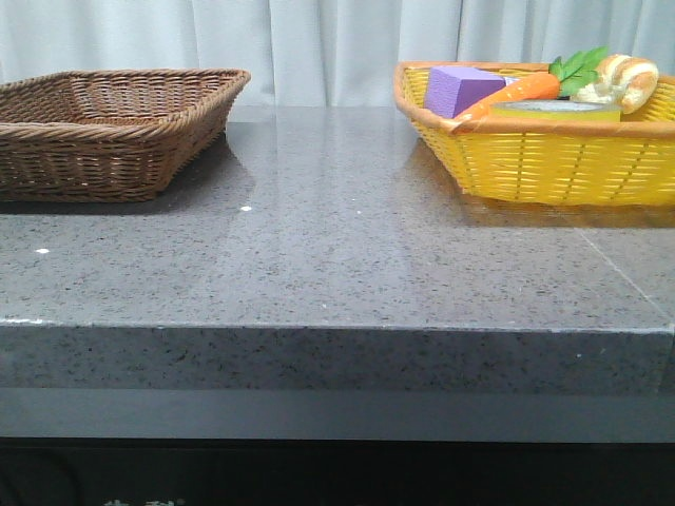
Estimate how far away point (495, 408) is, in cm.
29.3
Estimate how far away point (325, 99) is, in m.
0.845
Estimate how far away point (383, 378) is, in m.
0.262
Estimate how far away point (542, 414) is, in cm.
29.5
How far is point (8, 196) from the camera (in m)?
0.401
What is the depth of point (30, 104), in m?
0.570
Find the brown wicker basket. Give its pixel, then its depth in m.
(101, 135), 0.350 m
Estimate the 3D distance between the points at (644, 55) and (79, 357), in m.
0.878
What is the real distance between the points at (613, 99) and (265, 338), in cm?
51.0
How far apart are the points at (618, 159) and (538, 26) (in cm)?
58.4
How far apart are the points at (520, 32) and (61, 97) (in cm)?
66.7
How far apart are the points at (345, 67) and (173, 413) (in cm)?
64.7
